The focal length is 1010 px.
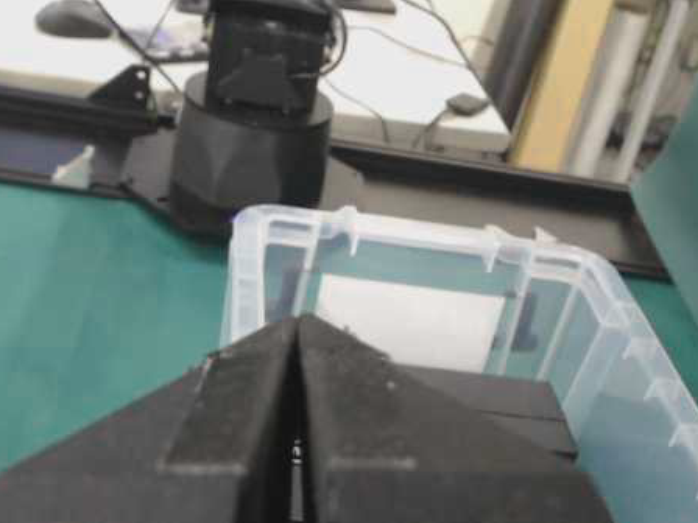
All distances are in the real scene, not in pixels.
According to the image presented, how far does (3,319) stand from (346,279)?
26.4cm

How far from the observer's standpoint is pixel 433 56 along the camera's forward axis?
4.593ft

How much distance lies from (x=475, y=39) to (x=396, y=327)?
4.797 ft

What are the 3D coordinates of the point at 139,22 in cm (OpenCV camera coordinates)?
(-26.8, -30.5, 129.6)

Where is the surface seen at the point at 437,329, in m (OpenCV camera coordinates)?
(0.045, 0.035, 0.517)

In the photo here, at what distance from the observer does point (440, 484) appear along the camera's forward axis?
0.264 feet

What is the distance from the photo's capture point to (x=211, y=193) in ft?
2.572

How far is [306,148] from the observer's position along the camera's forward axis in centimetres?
78.9

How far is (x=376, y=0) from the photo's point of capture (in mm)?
1575

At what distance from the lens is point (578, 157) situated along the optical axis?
8.645 ft

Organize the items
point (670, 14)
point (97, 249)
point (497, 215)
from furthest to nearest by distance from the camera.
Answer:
point (670, 14) > point (497, 215) > point (97, 249)

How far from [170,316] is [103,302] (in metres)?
0.047

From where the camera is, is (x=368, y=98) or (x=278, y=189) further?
(x=368, y=98)

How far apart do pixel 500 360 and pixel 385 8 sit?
3.653 feet

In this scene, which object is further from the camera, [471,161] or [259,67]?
[471,161]

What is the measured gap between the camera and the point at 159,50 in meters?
1.221

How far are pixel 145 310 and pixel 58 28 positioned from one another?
66.1 centimetres

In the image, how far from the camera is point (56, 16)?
1225 mm

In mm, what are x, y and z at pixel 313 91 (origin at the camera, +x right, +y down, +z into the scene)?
(-27, -133, 794)

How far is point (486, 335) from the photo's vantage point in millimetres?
520

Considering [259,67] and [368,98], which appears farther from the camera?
[368,98]

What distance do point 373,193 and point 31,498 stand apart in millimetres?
851

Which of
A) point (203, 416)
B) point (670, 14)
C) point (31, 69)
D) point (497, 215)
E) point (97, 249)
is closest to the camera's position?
point (203, 416)
